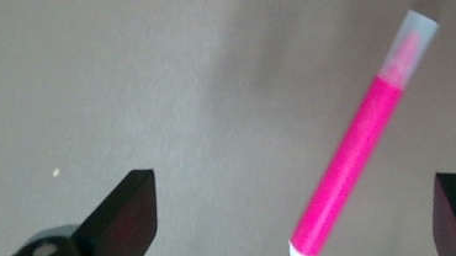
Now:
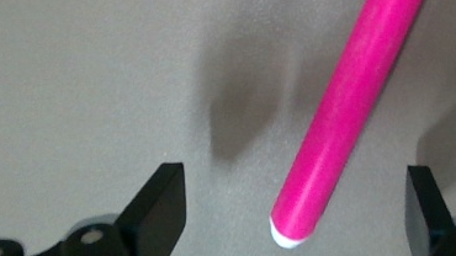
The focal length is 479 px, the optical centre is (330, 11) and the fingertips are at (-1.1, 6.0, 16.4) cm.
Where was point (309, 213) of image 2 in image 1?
[323, 236]
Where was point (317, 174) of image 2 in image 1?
[331, 206]
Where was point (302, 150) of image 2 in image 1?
[319, 189]
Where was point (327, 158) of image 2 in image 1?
[339, 199]
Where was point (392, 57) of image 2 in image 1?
[382, 133]
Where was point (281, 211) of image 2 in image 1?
[300, 236]
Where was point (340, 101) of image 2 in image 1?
[348, 160]
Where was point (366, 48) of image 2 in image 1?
[366, 127]
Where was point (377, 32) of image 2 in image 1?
[374, 118]
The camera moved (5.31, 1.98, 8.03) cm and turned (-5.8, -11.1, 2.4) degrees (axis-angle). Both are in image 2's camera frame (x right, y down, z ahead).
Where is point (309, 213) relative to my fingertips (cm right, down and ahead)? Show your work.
Match in image 1: (323, 236)
Lens distortion: small
Corrected for the turn = (323, 236) rotated by (5.8, 11.1, -2.4) degrees = (423, 181)
Disparity in x = 423 - 309 = 114 px
Pixels from centre = 423 - 330 = 93 px
Depth = (focal length * move right - pixels from centre * move ahead) / disparity = (479 * 5.31 - 93 * 8.03) / 114 = (2543.49 - 746.79) / 114 = 1796.7 / 114 = 15.8 cm
Right of the camera = (x - centre x) * depth / focal length = (309 - 330) * 15.8 / 479 = -0.7 cm
Down from the camera = (y - centre y) * depth / focal length = (213 - 11) * 15.8 / 479 = 6.7 cm
Offset = (right, down, depth) - fingertips = (-0.7, 6.7, 15.8) - (-1.1, 6.0, 16.4) = (0.4, 0.7, -0.6) cm
Is that point where the fingertips would close? yes
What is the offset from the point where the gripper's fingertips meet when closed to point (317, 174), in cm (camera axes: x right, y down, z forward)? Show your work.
Match in image 1: (331, 206)
Lens distortion: small
Corrected for the turn = (331, 206) rotated by (5.8, 11.1, -2.4) degrees = (430, 153)
Disparity in x = 430 - 317 = 113 px
Pixels from centre = 430 - 330 = 100 px
Depth = (focal length * move right - pixels from centre * move ahead) / disparity = (479 * 5.31 - 100 * 8.03) / 113 = (2543.49 - 803) / 113 = 1740.49 / 113 = 15.4 cm
Right of the camera = (x - centre x) * depth / focal length = (317 - 330) * 15.4 / 479 = -0.4 cm
Down from the camera = (y - centre y) * depth / focal length = (174 - 11) * 15.4 / 479 = 5.2 cm
Offset = (right, down, depth) - fingertips = (-0.4, 5.2, 15.4) - (-1.1, 6.0, 16.4) = (0.7, -0.8, -1.0) cm
Is that point where the fingertips would close? yes
